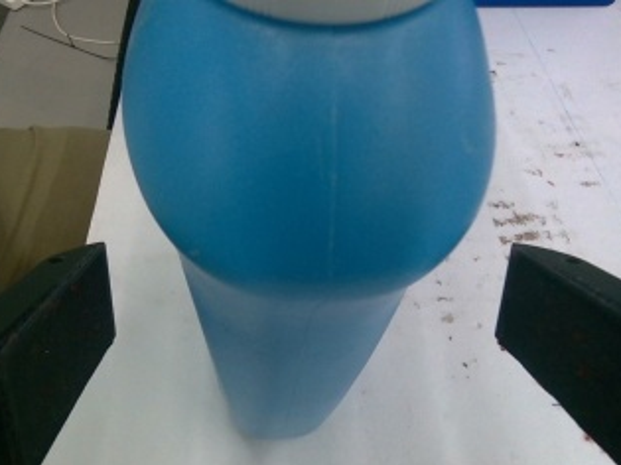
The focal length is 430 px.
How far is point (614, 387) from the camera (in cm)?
6.9
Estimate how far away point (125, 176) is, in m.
0.25
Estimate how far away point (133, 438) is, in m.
0.18
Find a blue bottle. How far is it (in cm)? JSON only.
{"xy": [308, 121], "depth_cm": 4.3}
